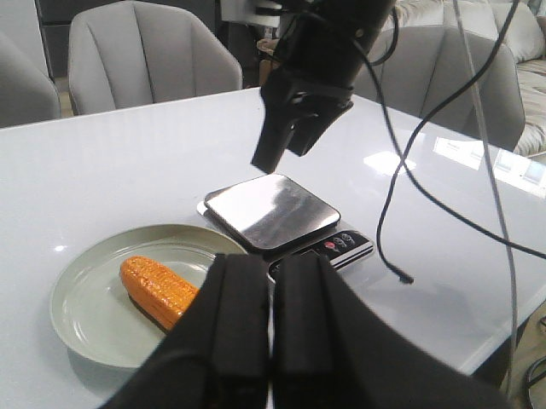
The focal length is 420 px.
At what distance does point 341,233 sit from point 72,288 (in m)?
0.306

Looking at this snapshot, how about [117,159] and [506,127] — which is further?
[506,127]

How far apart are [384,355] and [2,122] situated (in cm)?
113.0

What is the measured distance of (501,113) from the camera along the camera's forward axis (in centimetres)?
101.8

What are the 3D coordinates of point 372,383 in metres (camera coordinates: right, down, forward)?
(0.014, 0.029, 0.061)

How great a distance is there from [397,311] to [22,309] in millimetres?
380

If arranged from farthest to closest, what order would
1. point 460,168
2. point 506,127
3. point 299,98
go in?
point 506,127 > point 460,168 > point 299,98

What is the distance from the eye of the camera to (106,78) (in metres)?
1.129

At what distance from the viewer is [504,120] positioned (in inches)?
39.85

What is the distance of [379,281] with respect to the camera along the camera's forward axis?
48.7 centimetres

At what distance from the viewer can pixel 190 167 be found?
2.288 ft

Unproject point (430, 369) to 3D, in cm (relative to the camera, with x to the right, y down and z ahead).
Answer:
(2.4, 2.8, 6.5)

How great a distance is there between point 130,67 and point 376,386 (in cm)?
125.0

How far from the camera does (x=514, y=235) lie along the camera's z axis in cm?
58.9

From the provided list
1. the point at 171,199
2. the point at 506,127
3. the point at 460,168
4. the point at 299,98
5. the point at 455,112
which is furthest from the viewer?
the point at 455,112

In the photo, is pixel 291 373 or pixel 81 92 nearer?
pixel 291 373

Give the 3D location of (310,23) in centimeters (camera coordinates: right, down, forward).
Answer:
(2.7, -12.2, 31.7)

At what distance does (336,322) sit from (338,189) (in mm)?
595

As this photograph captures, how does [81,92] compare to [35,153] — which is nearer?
[35,153]

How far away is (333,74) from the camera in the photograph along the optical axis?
1.089ft

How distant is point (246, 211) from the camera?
52.3 centimetres

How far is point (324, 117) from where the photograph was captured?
1.244 feet

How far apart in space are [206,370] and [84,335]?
0.366 meters
